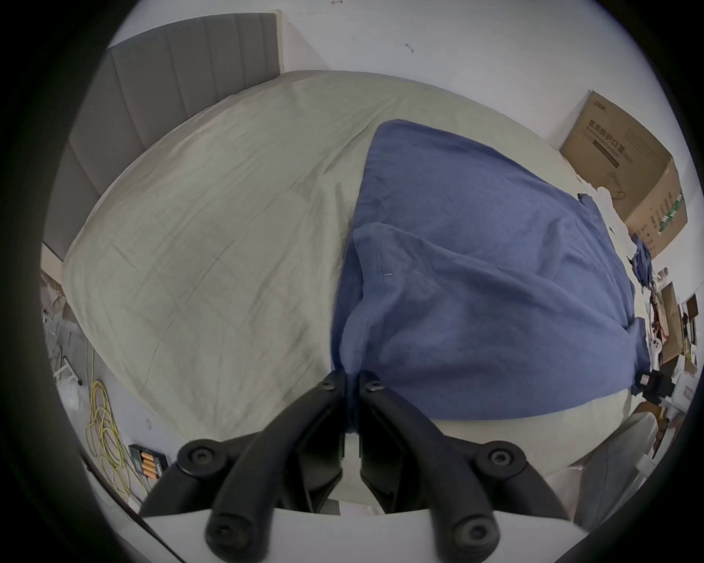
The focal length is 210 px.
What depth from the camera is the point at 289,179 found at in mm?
184

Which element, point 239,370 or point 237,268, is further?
point 237,268

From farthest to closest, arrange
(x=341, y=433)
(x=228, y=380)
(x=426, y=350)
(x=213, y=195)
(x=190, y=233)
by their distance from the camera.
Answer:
1. (x=213, y=195)
2. (x=190, y=233)
3. (x=426, y=350)
4. (x=228, y=380)
5. (x=341, y=433)

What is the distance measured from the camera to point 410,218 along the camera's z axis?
0.171 metres

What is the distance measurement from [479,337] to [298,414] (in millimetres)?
132

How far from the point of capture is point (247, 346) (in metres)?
0.113

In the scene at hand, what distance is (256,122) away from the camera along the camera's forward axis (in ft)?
0.854

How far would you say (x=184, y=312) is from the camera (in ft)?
0.386

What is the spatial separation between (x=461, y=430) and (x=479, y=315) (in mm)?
88

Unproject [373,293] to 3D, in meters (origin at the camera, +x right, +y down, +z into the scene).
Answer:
(0.014, 0.007, 0.134)

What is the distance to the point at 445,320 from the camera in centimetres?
13.5

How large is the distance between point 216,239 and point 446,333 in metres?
0.193

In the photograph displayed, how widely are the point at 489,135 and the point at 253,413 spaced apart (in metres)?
0.610

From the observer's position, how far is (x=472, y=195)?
0.197 metres

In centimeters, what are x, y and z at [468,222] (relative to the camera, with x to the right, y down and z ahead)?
(11.4, -5.8, 17.8)

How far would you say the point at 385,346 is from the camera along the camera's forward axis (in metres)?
0.124

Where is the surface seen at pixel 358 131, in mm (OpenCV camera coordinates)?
(8, -214, 245)

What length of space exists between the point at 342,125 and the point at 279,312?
285mm

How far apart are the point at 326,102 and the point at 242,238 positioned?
369 mm

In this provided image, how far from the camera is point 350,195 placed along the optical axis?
0.177 metres

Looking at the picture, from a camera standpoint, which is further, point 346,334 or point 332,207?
point 332,207

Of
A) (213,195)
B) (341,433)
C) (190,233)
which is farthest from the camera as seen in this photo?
(213,195)

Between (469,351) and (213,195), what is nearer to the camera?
(469,351)
